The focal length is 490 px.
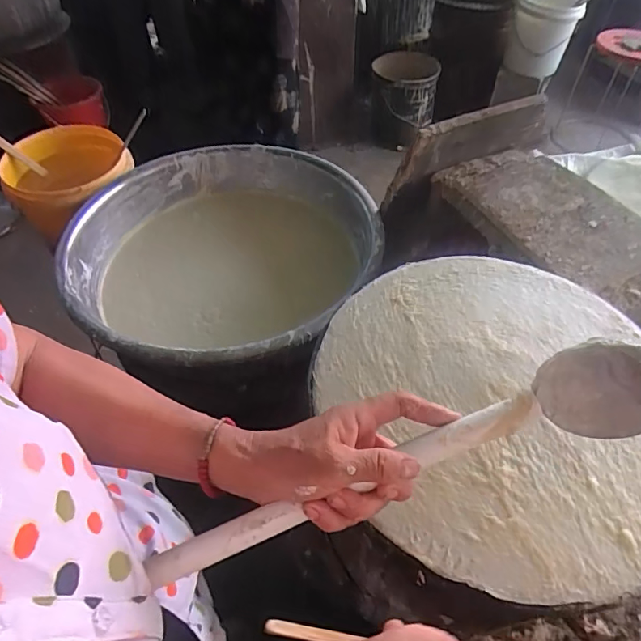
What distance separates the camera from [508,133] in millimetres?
861

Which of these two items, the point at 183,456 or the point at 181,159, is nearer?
the point at 183,456

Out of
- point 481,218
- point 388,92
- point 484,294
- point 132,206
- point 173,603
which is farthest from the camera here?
point 388,92

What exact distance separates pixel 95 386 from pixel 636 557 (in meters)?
0.455

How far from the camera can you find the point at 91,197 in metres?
0.945

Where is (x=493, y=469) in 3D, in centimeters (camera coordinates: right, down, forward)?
(15.9, 13.7, 44.7)

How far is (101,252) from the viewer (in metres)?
0.965

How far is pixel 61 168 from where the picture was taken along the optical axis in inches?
44.90

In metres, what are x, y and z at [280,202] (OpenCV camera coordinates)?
(-0.090, -0.263, 1.089)

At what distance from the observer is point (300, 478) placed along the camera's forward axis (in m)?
0.307

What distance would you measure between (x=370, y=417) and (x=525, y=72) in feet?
7.203

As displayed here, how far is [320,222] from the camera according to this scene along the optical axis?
1039 mm

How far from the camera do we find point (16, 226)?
5.133 feet

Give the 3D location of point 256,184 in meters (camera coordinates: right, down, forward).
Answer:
(-0.143, -0.307, 1.097)

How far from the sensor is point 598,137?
232.7 cm

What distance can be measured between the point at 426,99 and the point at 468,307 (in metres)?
2.159

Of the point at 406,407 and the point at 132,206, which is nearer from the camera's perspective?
the point at 406,407

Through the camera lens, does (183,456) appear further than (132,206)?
No

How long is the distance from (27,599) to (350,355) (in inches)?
14.08

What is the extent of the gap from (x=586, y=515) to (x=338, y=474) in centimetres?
26.2

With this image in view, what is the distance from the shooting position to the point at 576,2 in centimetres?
188.6

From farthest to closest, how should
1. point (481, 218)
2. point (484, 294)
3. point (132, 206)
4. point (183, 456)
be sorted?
point (132, 206)
point (481, 218)
point (484, 294)
point (183, 456)

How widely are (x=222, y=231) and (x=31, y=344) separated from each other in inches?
30.99
